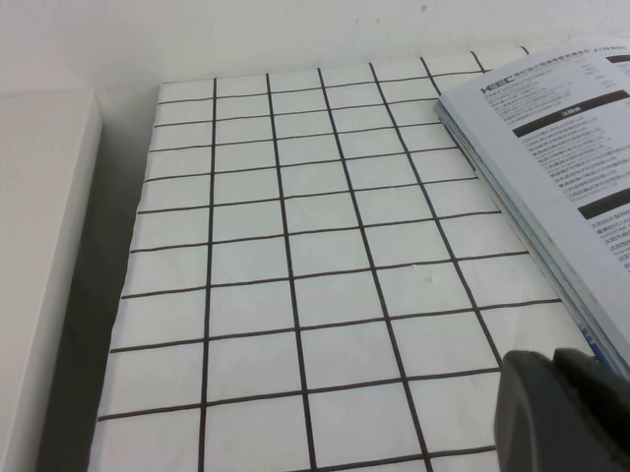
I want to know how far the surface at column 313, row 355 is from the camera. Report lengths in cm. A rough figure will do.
about 32 cm

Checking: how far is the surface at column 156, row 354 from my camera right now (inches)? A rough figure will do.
about 13 in

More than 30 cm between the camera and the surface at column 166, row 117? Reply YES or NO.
YES

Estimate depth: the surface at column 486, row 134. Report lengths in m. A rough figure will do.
about 0.47 m

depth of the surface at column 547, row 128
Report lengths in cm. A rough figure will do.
about 45 cm

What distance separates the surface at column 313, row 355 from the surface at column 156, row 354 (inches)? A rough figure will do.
about 3 in

